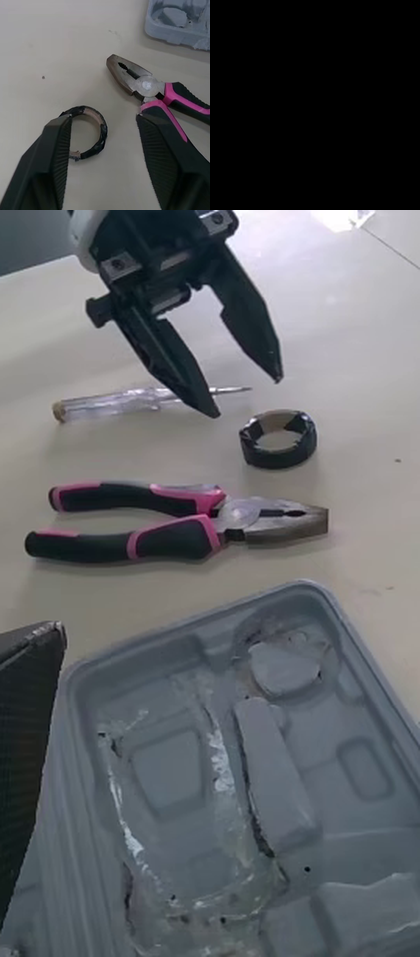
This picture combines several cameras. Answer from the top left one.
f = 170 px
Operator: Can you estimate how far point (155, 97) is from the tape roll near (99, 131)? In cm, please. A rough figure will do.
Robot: 6 cm
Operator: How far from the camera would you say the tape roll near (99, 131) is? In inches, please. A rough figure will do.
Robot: 6 in, roughly.
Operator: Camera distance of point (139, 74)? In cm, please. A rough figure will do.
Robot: Looks like 16 cm.
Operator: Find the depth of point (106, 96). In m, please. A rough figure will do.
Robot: Approximately 0.16 m.
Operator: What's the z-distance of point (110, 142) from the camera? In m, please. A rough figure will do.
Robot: It's 0.14 m away.
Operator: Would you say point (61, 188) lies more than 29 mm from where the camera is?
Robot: yep
